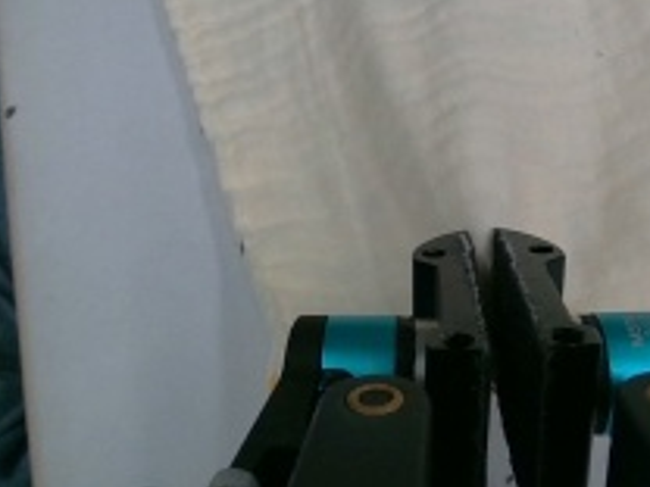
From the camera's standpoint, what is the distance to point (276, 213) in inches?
5.64

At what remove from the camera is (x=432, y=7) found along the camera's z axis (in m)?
0.159

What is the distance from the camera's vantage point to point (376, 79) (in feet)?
0.477

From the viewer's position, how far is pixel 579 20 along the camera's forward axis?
0.499 feet

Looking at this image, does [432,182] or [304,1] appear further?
[304,1]

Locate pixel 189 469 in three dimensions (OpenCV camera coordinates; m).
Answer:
(-0.024, 0.040, 0.123)

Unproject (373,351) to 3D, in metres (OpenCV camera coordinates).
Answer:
(0.006, 0.013, 0.083)

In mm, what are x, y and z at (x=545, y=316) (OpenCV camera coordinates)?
(26, 9, 78)

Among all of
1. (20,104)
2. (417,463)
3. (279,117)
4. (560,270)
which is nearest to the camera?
(417,463)

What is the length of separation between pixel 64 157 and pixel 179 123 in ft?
0.091

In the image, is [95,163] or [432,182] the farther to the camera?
[95,163]

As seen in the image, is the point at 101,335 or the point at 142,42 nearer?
the point at 101,335

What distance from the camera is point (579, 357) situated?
0.238ft

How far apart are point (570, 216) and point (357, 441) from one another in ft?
0.271

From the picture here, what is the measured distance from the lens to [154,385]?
0.133m

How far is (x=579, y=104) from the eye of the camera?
0.464ft

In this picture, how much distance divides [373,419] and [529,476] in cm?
2.7

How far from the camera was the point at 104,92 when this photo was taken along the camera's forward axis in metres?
0.172

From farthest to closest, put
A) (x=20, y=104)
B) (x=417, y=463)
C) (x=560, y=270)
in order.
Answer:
(x=20, y=104)
(x=560, y=270)
(x=417, y=463)

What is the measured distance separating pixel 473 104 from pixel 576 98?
26 millimetres

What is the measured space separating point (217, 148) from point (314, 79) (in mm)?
27

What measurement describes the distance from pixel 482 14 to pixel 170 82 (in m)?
0.076

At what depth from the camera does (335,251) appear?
12.6 centimetres
